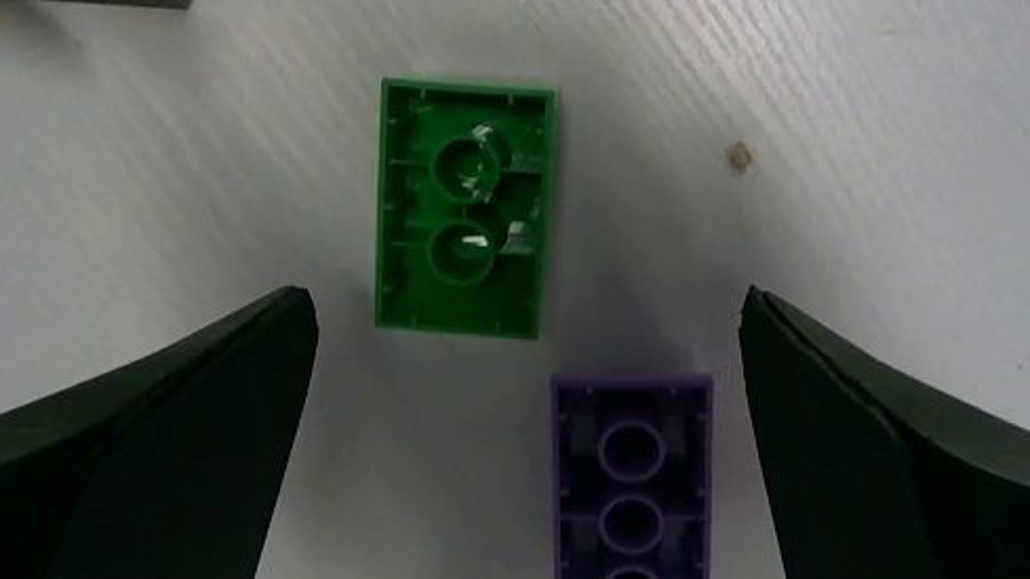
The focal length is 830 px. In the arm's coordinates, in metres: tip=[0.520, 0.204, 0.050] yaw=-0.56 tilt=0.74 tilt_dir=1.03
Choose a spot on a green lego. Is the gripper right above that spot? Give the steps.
Green lego: at (464, 161)
Going straight down, the gripper lands at: (529, 296)
Error right in the picture ~ -0.012 m
Error up in the picture ~ 0.025 m
Picture right, in the arm's axes = (cos(yaw), sin(yaw)) = (cos(-0.56), sin(-0.56)) = (0.847, -0.531)
Picture up, in the arm's axes = (-sin(yaw), cos(yaw)) = (0.531, 0.847)
Move = error right * picture right + error up * picture up = -0.012 * (0.847, -0.531) + 0.025 * (0.531, 0.847) = (0.003, 0.028) m
New position = tip + move = (0.520, 0.204) + (0.003, 0.028) = (0.523, 0.232) m
Distance to move = sqrt(0.003**2 + 0.028**2) = 0.028 m
Lined up (within 0.02 m)? 0.028 >= 0.02, so no
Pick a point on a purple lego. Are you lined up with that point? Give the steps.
Purple lego: at (632, 436)
Going straight down, the gripper lands at: (529, 296)
Error right in the picture ~ 0.021 m
Error up in the picture ~ -0.029 m
Picture right, in the arm's axes = (cos(yaw), sin(yaw)) = (cos(-0.56), sin(-0.56)) = (0.847, -0.531)
Picture up, in the arm's axes = (-sin(yaw), cos(yaw)) = (0.531, 0.847)
Move = error right * picture right + error up * picture up = 0.021 * (0.847, -0.531) + (-0.029) * (0.531, 0.847) = (0.002, -0.036) m
New position = tip + move = (0.520, 0.204) + (0.002, -0.036) = (0.522, 0.168) m
Distance to move = sqrt(0.002**2 + (-0.036)**2) = 0.036 m
Lined up (within 0.02 m)? 0.036 >= 0.02, so no
